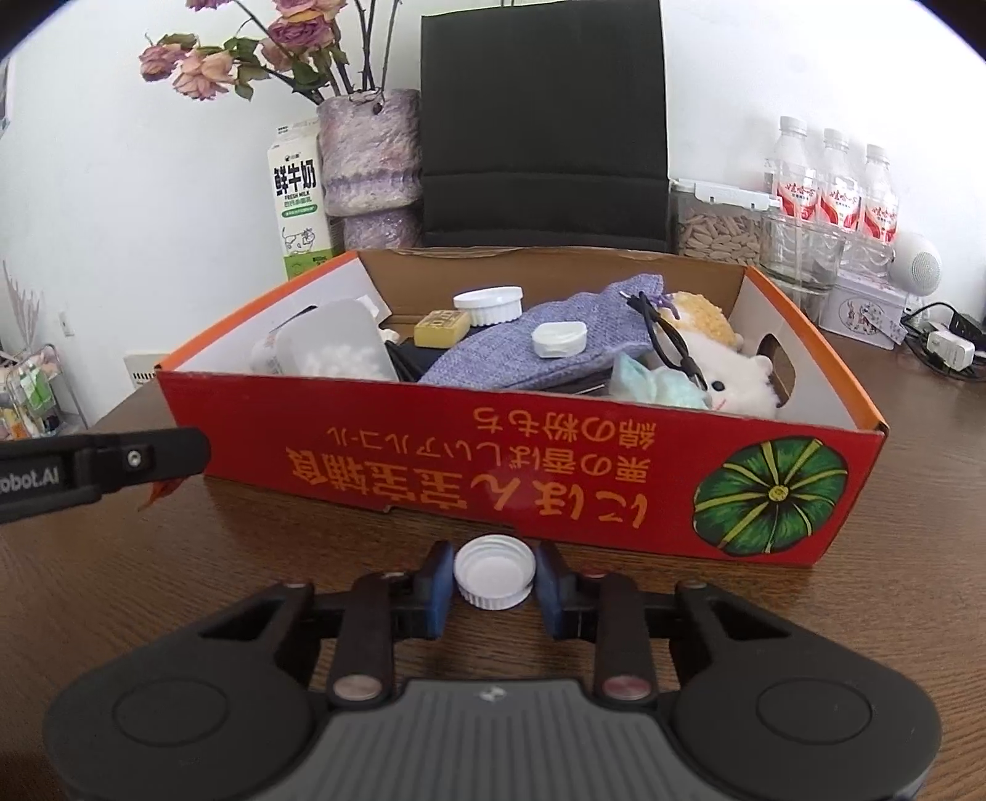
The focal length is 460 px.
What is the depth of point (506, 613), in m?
0.157
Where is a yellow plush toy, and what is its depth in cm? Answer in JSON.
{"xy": [700, 315], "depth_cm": 24.7}
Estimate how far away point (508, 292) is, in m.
0.263
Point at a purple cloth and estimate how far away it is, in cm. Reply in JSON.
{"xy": [498, 357], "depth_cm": 22.1}
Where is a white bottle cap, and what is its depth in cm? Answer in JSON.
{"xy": [556, 340], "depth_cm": 21.7}
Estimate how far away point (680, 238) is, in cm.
40.1
